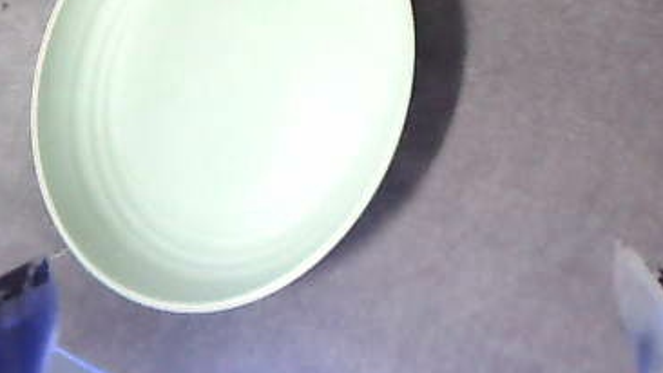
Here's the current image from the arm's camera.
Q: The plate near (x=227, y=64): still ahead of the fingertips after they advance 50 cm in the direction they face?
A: no
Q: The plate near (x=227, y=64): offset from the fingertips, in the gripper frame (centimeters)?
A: left: 5.2 cm / down: 3.5 cm / forward: 23.5 cm
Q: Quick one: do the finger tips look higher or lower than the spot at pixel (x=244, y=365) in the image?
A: higher
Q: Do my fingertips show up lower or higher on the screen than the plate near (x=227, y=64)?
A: lower
